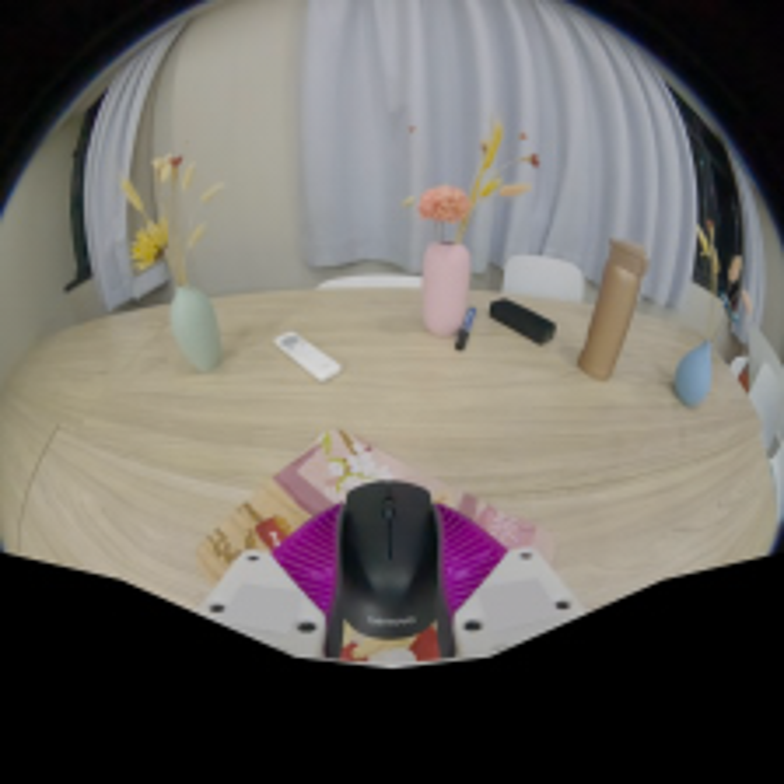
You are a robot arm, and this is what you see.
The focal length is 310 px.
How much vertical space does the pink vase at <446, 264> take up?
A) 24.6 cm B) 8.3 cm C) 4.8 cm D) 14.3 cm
D) 14.3 cm
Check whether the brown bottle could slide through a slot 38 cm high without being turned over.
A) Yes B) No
A) Yes
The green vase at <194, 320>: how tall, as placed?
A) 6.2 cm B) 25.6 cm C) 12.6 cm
C) 12.6 cm
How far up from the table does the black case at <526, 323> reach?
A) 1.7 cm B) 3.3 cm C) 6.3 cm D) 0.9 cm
B) 3.3 cm
